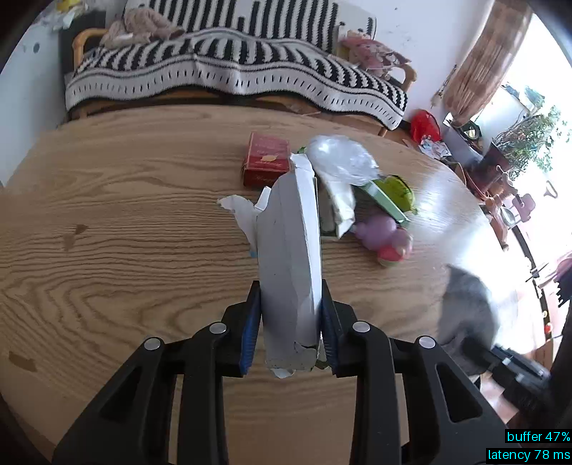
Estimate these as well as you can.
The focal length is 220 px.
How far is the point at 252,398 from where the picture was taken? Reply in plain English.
Roughly 0.139m from the viewpoint.
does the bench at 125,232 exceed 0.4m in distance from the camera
Nope
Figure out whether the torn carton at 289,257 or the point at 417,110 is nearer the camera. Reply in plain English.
That's the torn carton at 289,257.
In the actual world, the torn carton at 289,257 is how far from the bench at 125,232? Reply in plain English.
That's roughly 0.191m.
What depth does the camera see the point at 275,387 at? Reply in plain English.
The point at 275,387 sits about 0.149m away.
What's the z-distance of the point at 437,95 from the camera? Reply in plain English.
Somewhere near 1.573m.
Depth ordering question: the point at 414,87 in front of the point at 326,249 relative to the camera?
Nope
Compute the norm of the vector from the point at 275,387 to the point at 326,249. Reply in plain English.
It's about 0.152m.
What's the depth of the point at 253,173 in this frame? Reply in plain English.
Looks like 0.241m.
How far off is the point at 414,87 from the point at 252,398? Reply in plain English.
2.415m or so.
